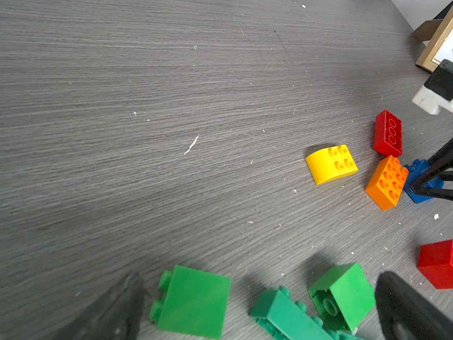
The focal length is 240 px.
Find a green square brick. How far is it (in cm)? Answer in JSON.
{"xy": [189, 311], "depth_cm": 14.4}
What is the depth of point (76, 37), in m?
0.23
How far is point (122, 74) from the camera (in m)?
0.23
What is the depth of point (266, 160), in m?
0.26
